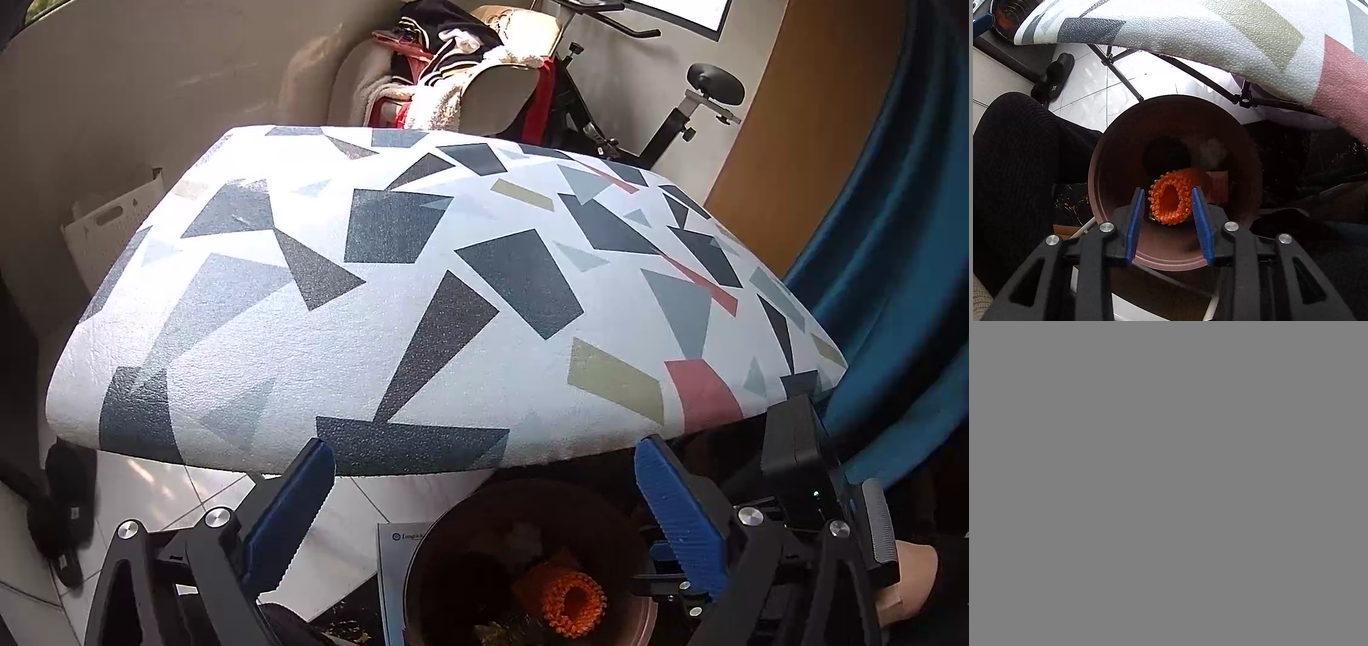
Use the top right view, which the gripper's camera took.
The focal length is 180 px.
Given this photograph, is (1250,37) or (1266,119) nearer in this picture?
(1250,37)

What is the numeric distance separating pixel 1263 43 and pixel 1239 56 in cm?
2.0

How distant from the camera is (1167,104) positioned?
274mm

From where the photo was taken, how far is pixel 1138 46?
0.396ft

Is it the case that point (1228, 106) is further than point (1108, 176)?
Yes

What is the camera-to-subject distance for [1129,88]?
0.57 metres

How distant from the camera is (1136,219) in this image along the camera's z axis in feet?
0.31

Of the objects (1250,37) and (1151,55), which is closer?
(1250,37)

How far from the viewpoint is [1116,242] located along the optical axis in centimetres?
7.5

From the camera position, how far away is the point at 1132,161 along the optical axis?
14.06 inches

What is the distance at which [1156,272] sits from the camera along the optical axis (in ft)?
1.34

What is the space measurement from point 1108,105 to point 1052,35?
0.56 meters

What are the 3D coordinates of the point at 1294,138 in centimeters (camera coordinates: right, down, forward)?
(41.0, -6.5, 49.5)

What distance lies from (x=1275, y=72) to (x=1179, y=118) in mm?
229

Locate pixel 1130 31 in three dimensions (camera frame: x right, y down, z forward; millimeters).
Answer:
(-32, -104, 118)

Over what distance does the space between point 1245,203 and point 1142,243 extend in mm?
170

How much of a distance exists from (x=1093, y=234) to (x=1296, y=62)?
0.484ft

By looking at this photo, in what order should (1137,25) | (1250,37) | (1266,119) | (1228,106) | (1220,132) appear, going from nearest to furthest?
(1250,37) → (1137,25) → (1220,132) → (1266,119) → (1228,106)

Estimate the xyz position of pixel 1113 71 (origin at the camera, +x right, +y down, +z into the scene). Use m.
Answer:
(-0.166, -0.257, 0.469)

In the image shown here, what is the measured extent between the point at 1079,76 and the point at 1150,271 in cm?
92.4

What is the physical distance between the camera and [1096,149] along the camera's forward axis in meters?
0.28

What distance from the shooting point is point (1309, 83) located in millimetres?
79

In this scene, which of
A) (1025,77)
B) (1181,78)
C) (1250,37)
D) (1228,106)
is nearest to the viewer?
(1250,37)
